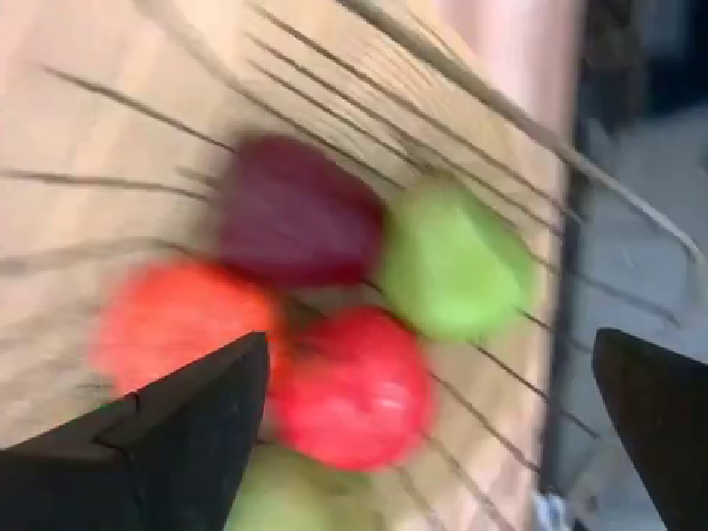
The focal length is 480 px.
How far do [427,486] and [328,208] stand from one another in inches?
8.33

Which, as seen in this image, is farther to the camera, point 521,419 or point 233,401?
point 521,419

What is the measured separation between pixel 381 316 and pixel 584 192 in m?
0.160

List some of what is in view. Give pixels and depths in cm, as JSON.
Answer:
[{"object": "green pear", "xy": [455, 269], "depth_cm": 20.9}, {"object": "dark red apple", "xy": [300, 214], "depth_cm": 20.7}]

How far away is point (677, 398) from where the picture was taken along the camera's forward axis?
76 millimetres

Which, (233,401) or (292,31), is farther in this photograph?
(292,31)

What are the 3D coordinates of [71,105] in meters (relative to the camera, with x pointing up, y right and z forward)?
(0.075, -0.132, 0.233)

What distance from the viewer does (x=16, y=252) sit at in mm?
242

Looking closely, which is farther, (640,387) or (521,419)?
(521,419)

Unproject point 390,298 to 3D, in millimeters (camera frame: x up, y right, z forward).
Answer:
(-16, 18, 229)

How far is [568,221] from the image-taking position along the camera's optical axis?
0.960 ft

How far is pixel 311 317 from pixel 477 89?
159mm

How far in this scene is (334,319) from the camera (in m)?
0.233

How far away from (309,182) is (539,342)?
19.2 centimetres

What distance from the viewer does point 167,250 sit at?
25.4cm

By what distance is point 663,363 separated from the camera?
8.2 cm

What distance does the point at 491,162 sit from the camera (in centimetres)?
27.6

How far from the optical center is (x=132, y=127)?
0.240 metres
